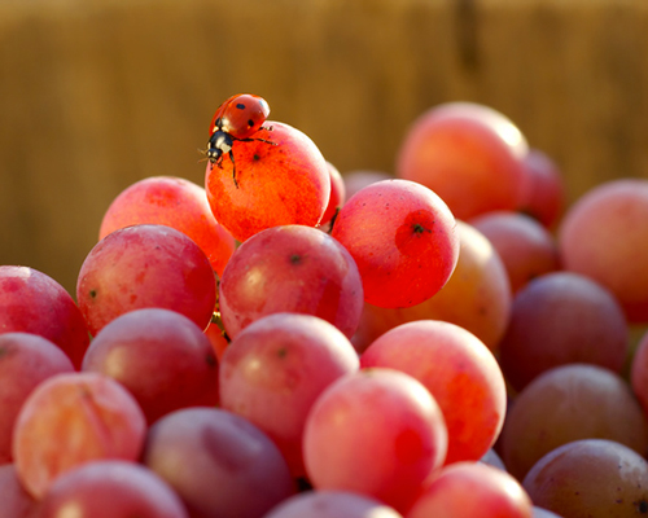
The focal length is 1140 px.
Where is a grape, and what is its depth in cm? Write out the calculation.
Pixel: (283, 374)
Edge pixels: (258, 426), (312, 316)
Size in pixels = √((312 - 258)² + (426 - 316)²) = 123 px
Actual size ≈ 1.5 cm
Distance from the camera = focal length × actual size / size in pixels = 1140 × 1.5 / 123 = 13.9 cm
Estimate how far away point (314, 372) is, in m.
0.134
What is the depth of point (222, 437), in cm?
12.9
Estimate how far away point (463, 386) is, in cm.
14.2
